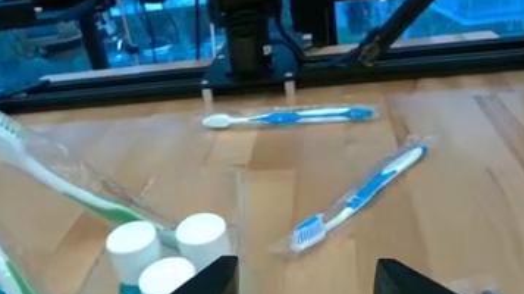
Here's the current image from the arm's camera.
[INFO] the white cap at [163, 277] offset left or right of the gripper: Left: 49 mm.
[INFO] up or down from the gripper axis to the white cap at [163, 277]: Down.
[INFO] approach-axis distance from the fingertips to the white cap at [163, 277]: 68 mm.
